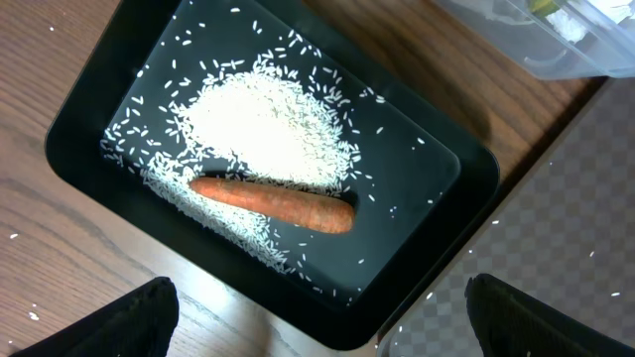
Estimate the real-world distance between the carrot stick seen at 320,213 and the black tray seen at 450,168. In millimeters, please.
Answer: ~111 mm
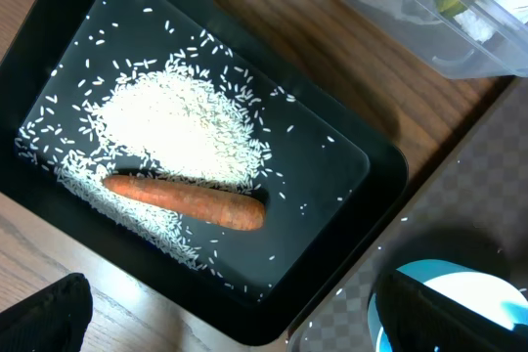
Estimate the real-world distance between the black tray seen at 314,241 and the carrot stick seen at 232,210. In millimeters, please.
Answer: ~80 mm
